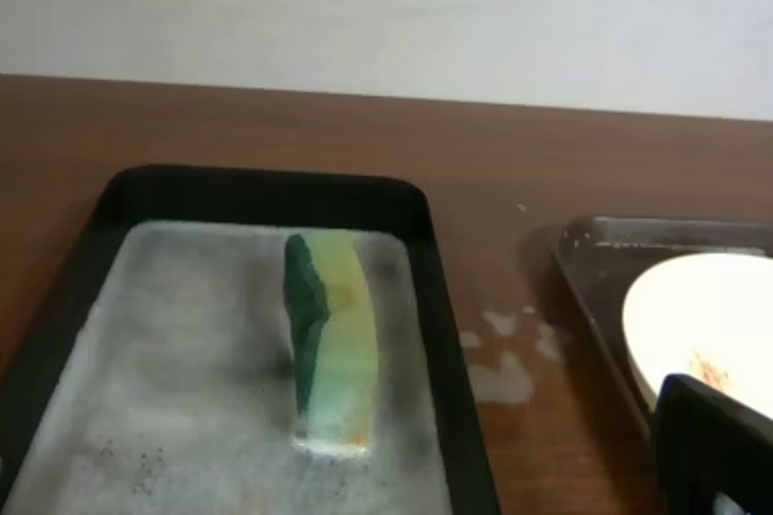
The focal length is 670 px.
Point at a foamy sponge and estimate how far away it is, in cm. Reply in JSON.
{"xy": [326, 293], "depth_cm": 29.7}
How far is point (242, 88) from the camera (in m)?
0.61
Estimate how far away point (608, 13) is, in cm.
58.2
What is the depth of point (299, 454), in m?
0.28
